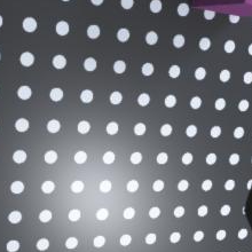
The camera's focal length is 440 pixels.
So how far away from us is the spot at pixel (x=76, y=94) in this picture? In m, please. No need to be exact. Digits only.
0.32
So how far away from us is the spot at pixel (x=171, y=21) in this picture? In m, please. No need to be exact. Digits only.
0.34
So how far away from us is the spot at pixel (x=112, y=24) in this picture? In m, please. No need to be exact. Digits only.
0.32
So how far away from us is the spot at pixel (x=235, y=239) in this picture? In m, please. No need to be exact. Digits only.
0.41
So how far away from us is the spot at pixel (x=78, y=6) in this picture? In m, please. No need to be exact. Digits only.
0.31
